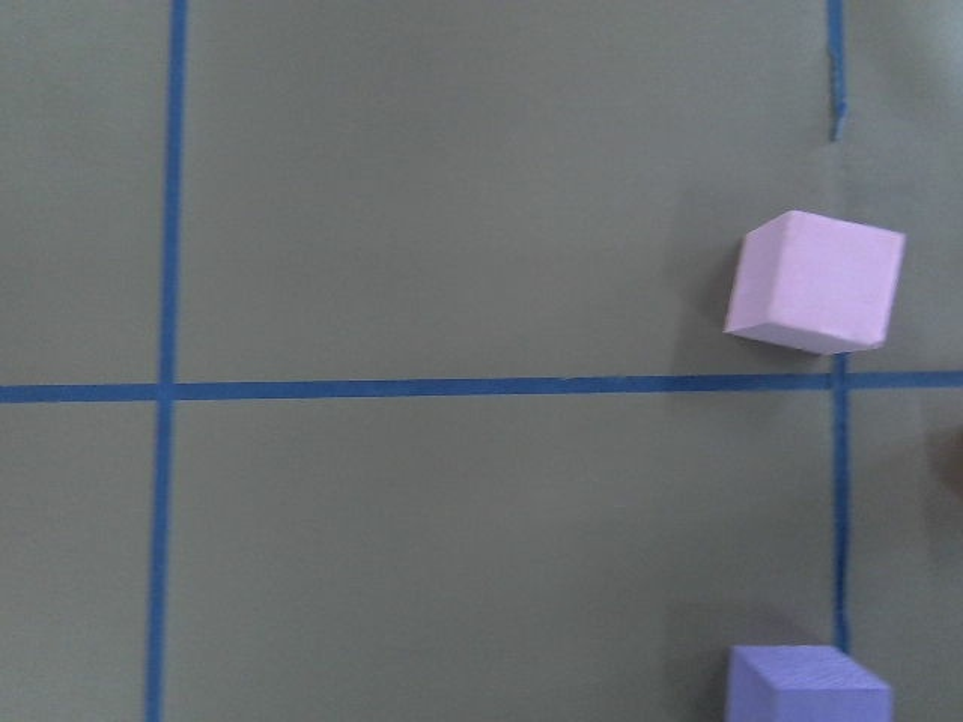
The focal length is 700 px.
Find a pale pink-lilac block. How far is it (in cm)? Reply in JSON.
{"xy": [817, 277], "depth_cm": 35.6}
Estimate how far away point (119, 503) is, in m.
0.39
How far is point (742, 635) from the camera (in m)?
0.41
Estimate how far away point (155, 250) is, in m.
0.40
